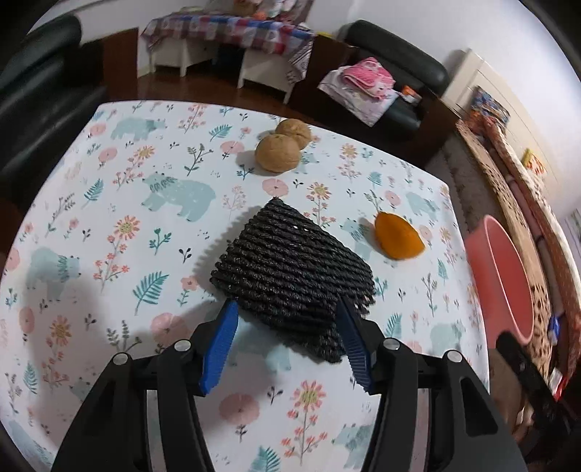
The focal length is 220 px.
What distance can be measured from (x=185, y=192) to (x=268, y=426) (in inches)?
6.81

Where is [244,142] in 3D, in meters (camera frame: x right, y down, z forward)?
(-0.043, -0.104, 0.202)

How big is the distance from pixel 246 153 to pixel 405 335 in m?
0.215

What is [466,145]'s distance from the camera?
0.761 m

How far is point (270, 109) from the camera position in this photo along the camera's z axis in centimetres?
115.7

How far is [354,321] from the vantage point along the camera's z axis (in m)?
0.094

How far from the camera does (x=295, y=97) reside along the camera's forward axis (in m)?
1.132

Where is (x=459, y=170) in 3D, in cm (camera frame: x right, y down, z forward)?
(82.3, -36.6, 79.3)

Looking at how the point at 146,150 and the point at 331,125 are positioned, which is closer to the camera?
the point at 146,150

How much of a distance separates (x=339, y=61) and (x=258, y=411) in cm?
134.6

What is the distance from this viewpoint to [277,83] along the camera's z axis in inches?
44.72

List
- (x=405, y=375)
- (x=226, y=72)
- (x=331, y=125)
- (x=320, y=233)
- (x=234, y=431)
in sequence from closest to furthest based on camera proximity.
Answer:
(x=405, y=375), (x=234, y=431), (x=320, y=233), (x=331, y=125), (x=226, y=72)

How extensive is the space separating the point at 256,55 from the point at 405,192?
1377mm

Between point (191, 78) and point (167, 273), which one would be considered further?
point (191, 78)

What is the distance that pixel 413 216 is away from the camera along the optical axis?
0.757ft

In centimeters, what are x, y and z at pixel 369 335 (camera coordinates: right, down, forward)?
(3.3, 3.7, 8.3)

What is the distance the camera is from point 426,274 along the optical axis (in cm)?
19.4

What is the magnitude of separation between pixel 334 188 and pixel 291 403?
183 millimetres

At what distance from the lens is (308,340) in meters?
0.125

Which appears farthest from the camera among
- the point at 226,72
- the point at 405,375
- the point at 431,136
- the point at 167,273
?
the point at 226,72

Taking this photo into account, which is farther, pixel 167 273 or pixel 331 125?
pixel 331 125

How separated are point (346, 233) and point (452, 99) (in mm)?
1852

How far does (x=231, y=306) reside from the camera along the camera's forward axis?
109 mm
